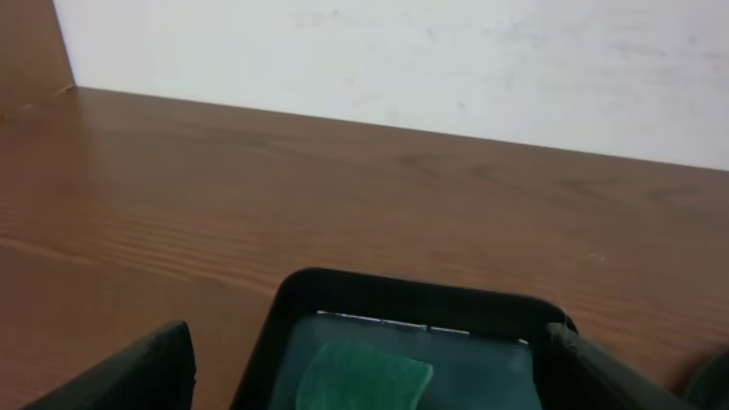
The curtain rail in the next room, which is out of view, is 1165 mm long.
Input: is the plain white wall located at (471, 30) nearer to camera compared to point (362, 241)
Yes or no?
Output: No.
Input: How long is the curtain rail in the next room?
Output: The curtain rail is 1165 mm long.
Input: Give the depth of point (502, 26) relative to the camera. Tell me briefly.
Output: Around 50.6 cm.
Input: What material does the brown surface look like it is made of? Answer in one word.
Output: Wood
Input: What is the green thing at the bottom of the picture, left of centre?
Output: a piece of green cloth or sponge
Input: Tell me how much more distant point (207, 45) is than point (78, 180). Tell me briefly.
Output: Something like 12.7 cm.
Input: Check if point (592, 175) is closer to camera than point (708, 360). Yes or no?
Output: No.
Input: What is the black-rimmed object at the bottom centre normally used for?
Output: holding or carrying things
